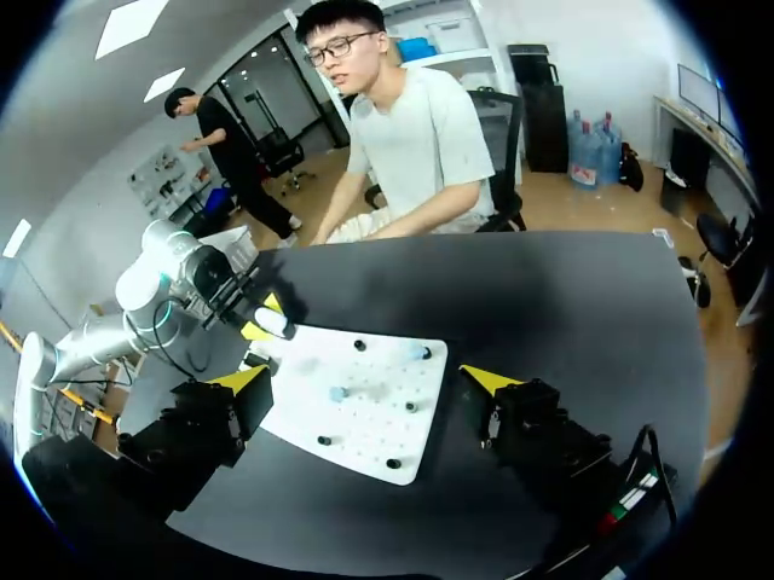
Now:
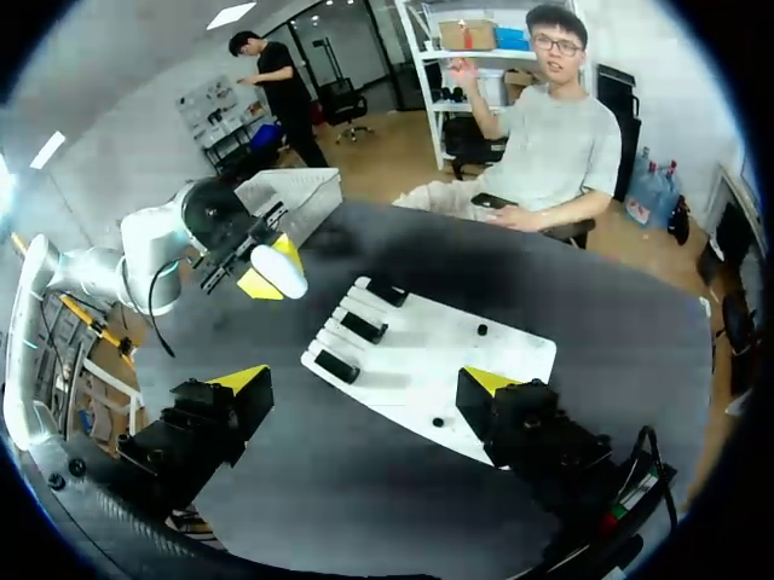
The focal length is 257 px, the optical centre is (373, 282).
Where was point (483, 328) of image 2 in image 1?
[360, 343]
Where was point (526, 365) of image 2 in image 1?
[410, 372]
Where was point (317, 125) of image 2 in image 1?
[263, 179]
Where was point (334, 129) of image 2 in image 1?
[278, 181]
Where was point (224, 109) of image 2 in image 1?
[173, 180]
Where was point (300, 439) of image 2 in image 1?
[231, 468]
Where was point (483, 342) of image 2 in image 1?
[363, 357]
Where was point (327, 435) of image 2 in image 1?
[248, 462]
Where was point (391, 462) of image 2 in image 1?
[296, 481]
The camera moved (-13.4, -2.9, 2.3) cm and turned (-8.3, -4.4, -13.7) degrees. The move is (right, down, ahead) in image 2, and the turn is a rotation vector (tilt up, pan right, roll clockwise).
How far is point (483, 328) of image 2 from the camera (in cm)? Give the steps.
In image 1: (360, 343)
Lens distortion: too large to triangulate
Estimated depth ≈ 28.3 cm
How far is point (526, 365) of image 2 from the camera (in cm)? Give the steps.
In image 1: (410, 372)
Lens distortion: too large to triangulate
Estimated depth ≈ 24.4 cm
